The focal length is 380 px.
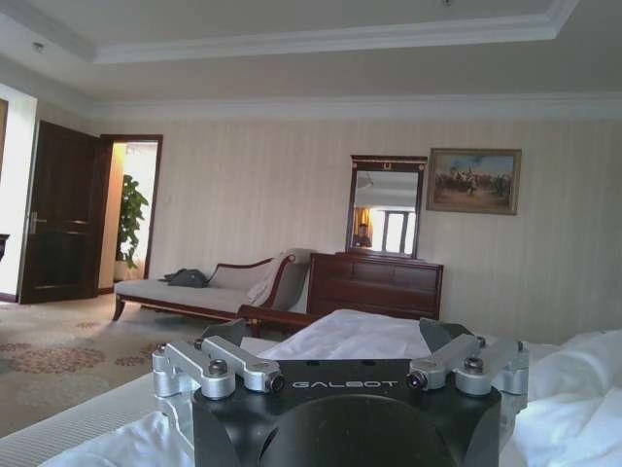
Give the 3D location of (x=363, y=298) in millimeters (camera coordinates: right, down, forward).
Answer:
(435, 509, 3225)

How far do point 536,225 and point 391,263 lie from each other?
132.2 centimetres

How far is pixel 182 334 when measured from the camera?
335.3 centimetres

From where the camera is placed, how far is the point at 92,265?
14.652 ft

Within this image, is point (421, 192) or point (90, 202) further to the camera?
point (90, 202)

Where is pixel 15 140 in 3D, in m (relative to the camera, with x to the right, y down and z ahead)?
(-3.072, -1.002, 3.931)

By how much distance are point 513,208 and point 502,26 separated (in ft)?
4.86

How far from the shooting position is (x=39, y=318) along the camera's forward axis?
11.175 feet

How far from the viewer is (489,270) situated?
3.36m

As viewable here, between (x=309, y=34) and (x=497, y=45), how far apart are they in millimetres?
1335

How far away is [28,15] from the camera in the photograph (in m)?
2.90

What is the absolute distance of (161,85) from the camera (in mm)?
3823

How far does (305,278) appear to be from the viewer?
350.0 centimetres

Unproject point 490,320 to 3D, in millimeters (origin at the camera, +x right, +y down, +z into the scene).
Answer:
(1560, 726, 3337)

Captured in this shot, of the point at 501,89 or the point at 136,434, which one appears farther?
the point at 501,89

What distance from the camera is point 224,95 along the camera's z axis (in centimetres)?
396.1

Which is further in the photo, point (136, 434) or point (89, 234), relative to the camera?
point (89, 234)

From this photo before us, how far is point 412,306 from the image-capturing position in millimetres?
3116

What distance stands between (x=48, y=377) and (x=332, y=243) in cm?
244.3

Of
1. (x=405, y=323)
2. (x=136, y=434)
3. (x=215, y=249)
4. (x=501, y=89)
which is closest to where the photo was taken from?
(x=136, y=434)

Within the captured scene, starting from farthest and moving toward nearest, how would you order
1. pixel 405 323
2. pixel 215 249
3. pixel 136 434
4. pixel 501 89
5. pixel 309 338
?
pixel 215 249
pixel 501 89
pixel 405 323
pixel 309 338
pixel 136 434

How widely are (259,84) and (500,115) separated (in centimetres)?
221.8

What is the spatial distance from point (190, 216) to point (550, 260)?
351.6 centimetres
